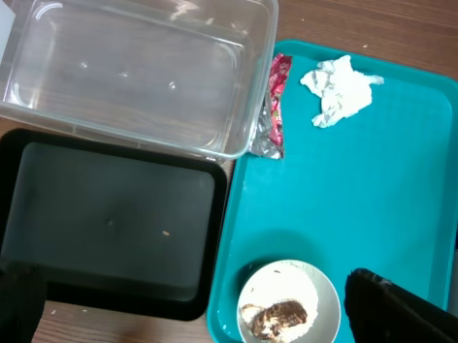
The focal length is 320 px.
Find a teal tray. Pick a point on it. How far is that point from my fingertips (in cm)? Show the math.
Where the fingertips would meet: pixel (193, 280), depth: about 9.5 cm
Teal tray: pixel (371, 188), depth: about 42.3 cm
Forward = object depth - fingertip depth = 42.3 - 9.5 = 32.8 cm
Right of the fingertips: about 23.6 cm
Down from the fingertips: about -0.8 cm
Distance = sqrt(forward^2 + right^2 + down^2) = sqrt(32.8^2 + 23.6^2 + (-0.8)^2) = 40.4 cm
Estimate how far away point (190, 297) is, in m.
0.394
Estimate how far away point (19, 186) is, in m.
0.392
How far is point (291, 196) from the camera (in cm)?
41.5
